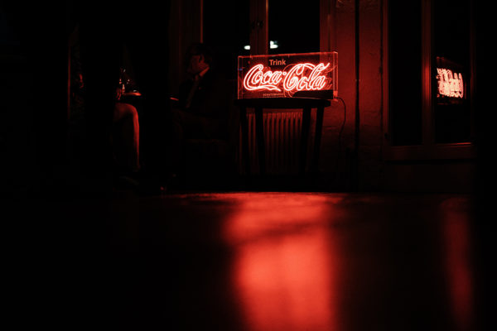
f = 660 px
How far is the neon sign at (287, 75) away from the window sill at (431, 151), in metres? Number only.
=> 1.09
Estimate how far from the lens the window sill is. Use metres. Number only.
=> 4.41
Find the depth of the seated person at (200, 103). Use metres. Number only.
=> 4.64
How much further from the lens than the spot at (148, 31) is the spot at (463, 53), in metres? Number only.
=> 1.48
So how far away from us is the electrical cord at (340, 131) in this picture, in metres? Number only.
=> 4.87
